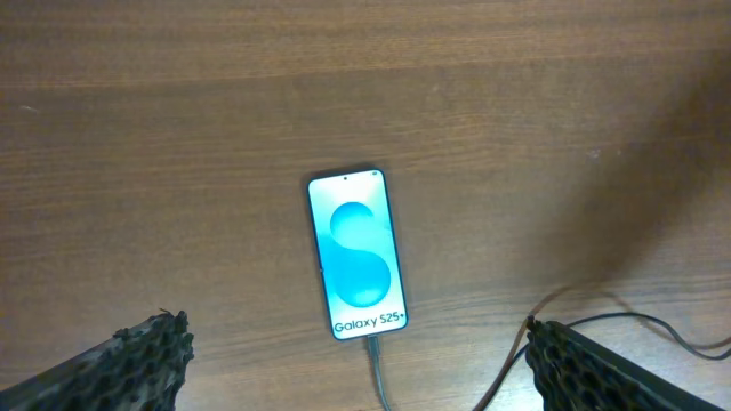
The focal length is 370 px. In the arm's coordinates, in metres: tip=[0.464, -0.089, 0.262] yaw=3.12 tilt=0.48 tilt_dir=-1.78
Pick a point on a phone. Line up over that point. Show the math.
Phone: pixel (348, 195)
Spot straight below the gripper: (337, 246)
Offset right in the image ≈ 0.010 m
Offset up in the image ≈ 0.049 m
Image right, in the arm's axes = (cos(yaw), sin(yaw)) = (cos(3.12), sin(3.12)) = (-1.000, 0.022)
Image up, in the arm's axes = (-sin(yaw), cos(yaw)) = (-0.022, -1.000)
Move = offset right × image right + offset up × image up = 0.010 × (-1.000, 0.022) + 0.049 × (-0.022, -1.000) = (-0.011, -0.049) m
New position = tip + move = (0.464, -0.089) + (-0.011, -0.049) = (0.453, -0.138) m
Length of the move = √((-0.011)² + (-0.049)²) = 0.050 m
Lined up before moving (within 0.02 m)? 0.050 ≥ 0.02, so no
